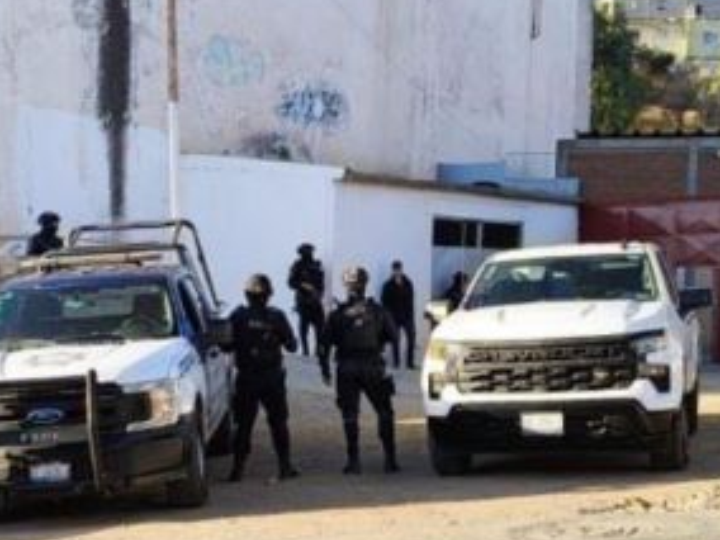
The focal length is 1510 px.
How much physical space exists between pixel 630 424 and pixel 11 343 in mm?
4562

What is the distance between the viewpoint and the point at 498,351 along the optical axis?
1121 centimetres

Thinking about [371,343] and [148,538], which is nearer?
[148,538]

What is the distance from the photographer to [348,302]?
39.7 feet

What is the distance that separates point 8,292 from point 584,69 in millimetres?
38886

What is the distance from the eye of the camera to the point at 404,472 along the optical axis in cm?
1247

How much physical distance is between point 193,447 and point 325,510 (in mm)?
1015

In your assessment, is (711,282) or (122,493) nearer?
(122,493)

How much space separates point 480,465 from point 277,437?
1734 mm

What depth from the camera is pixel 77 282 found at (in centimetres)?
1145

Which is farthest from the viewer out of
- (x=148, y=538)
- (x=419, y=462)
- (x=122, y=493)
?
(x=419, y=462)

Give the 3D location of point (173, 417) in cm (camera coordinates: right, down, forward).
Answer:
(-128, 101, 1029)

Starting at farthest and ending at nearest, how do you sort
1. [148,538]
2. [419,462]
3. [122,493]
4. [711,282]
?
[711,282] > [419,462] > [122,493] > [148,538]

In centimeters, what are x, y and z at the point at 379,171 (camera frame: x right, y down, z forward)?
(37, -198, 3029)

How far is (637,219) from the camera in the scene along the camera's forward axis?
96.6 feet

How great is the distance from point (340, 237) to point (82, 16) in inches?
205

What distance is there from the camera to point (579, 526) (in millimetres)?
9008

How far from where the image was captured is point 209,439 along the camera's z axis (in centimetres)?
1246

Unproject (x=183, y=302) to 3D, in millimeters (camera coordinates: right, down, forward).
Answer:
(-1370, 256, 11665)

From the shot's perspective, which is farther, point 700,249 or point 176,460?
point 700,249

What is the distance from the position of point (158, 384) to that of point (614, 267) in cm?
421

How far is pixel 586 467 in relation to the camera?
12140mm

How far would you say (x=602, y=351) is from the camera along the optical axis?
11.1m
